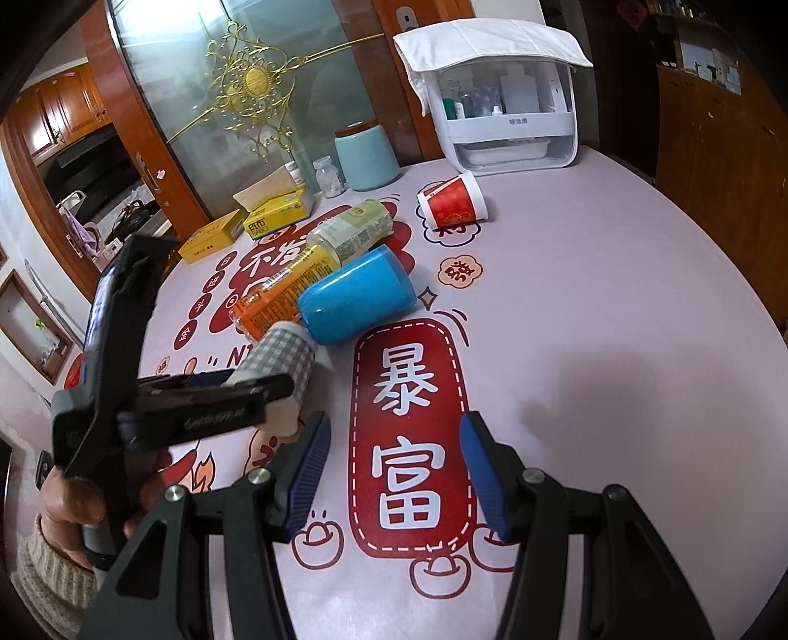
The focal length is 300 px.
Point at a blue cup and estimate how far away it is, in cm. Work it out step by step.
Position in the image: (351, 301)
Edge pixels: (304, 323), (405, 271)
Span in the image = √((405 - 304)² + (323 - 271)²) = 114 px
Physical span ≈ 10.2 cm
Depth = focal length × physical span / span in the image = 300 × 10.2 / 114 = 26.8 cm
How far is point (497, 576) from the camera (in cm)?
13.8
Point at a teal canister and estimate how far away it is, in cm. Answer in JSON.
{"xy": [365, 152], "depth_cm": 48.2}
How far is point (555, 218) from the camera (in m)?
0.34
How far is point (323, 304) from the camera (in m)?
0.27
